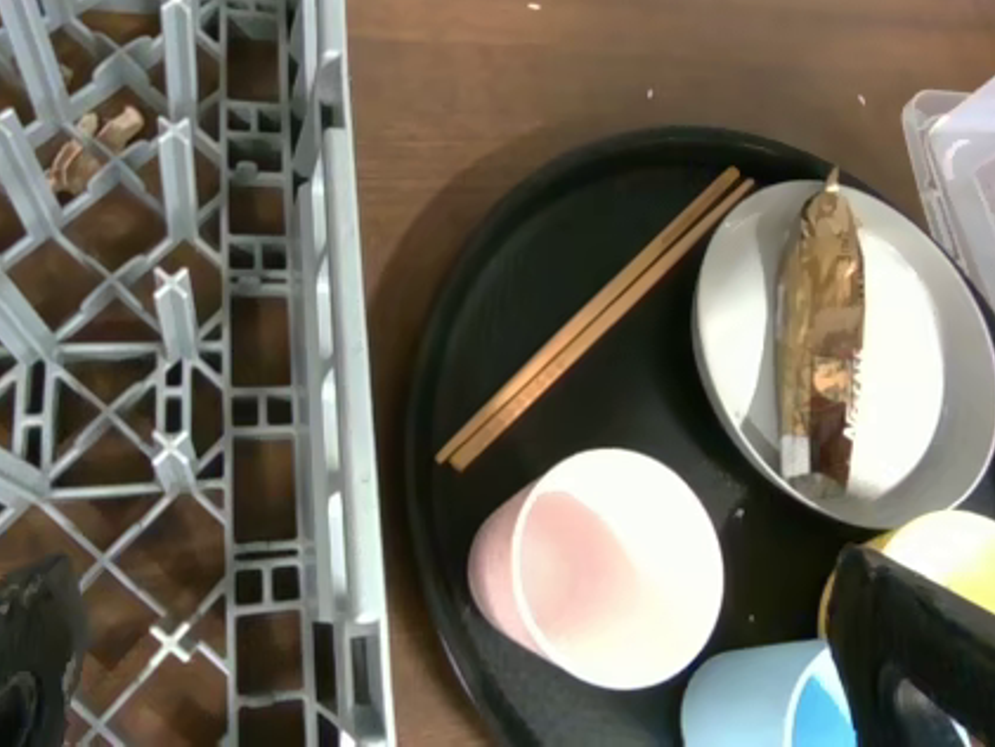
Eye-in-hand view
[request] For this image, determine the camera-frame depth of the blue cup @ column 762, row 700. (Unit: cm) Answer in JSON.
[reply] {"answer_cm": 27.7}
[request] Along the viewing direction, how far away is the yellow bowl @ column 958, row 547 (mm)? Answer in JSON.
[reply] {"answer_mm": 355}
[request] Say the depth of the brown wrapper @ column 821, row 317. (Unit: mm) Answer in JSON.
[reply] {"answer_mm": 383}
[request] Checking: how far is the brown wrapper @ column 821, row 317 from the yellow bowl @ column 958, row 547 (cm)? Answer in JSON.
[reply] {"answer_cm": 12.3}
